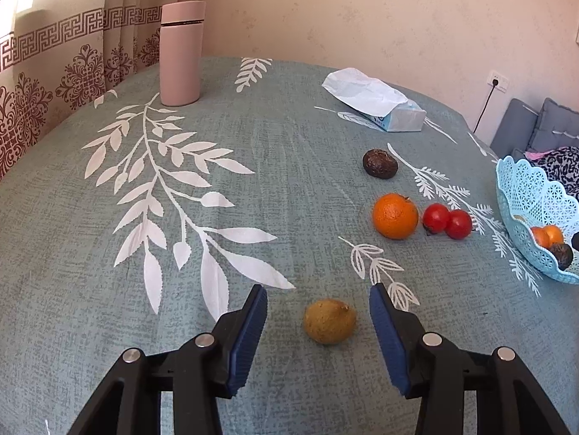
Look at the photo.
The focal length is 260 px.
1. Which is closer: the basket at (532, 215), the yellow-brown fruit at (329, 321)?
The yellow-brown fruit, I think.
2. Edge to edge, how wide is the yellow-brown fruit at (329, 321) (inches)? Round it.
It's about 1 in across.
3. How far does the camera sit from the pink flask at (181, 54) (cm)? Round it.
The depth is 27 cm.
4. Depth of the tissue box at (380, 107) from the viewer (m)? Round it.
Depth: 0.34 m.
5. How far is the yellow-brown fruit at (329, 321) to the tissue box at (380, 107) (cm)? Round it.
Looks like 31 cm.
